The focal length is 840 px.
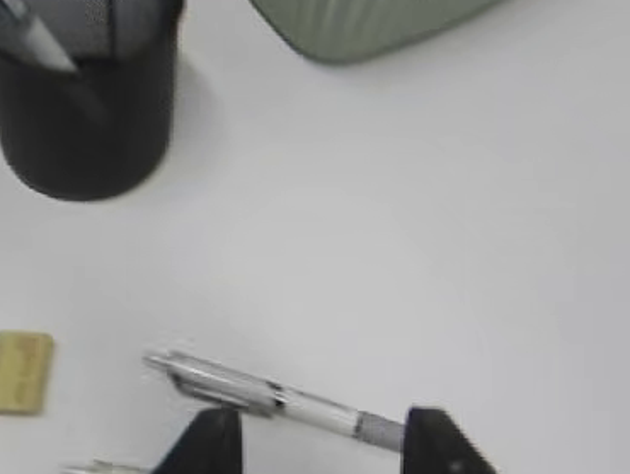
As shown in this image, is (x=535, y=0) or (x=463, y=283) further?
(x=535, y=0)

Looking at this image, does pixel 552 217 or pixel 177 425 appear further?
pixel 552 217

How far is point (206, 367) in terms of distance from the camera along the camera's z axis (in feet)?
1.147

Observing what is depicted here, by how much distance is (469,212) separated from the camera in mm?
411

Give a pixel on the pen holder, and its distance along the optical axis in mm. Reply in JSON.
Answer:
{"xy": [84, 70], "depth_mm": 295}

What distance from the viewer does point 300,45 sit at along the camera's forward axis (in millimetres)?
425

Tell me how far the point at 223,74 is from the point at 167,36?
0.111m

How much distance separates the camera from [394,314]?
1.248 ft

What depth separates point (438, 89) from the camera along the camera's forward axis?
44.1cm

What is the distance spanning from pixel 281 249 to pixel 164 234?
5.4 centimetres

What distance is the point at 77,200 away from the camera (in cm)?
37.5

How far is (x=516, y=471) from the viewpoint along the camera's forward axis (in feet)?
1.178

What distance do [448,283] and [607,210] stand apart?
9.8cm

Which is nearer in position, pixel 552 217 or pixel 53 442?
pixel 53 442

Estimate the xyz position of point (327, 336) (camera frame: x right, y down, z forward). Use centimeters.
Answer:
(0.6, 4.4, 36.9)

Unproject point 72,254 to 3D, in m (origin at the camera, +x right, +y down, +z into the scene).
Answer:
(-0.106, 0.008, 0.365)

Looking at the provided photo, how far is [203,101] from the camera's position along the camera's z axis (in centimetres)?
41.2

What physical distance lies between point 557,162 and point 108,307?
0.777ft
